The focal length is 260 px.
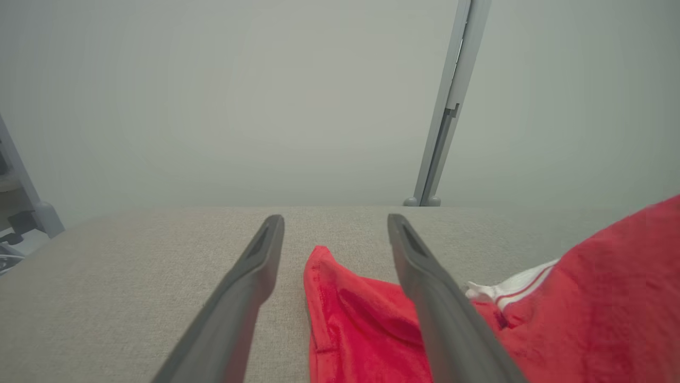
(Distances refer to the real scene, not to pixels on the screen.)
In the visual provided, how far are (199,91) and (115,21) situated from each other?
186 millimetres

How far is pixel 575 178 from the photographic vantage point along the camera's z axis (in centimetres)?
80.4

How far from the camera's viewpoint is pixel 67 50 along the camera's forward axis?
0.478 m

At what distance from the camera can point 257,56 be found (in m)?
0.541

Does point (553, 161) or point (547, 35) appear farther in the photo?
point (553, 161)

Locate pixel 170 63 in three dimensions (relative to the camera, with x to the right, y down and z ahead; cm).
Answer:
(-35.2, -29.1, 52.2)

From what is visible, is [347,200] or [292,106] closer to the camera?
[292,106]

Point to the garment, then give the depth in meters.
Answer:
[360,319], 0.218 meters

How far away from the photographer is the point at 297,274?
0.916 feet

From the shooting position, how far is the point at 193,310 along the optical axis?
0.766 ft

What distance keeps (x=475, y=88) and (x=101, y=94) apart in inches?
33.39

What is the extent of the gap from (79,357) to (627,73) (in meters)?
1.173

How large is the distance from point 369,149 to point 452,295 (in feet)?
2.074

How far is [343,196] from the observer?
2.411 feet

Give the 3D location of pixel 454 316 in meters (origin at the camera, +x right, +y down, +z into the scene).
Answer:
(0.028, 0.028, 0.063)

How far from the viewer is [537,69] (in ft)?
2.056

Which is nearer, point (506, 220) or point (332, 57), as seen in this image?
point (506, 220)

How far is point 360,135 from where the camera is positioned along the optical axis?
657mm
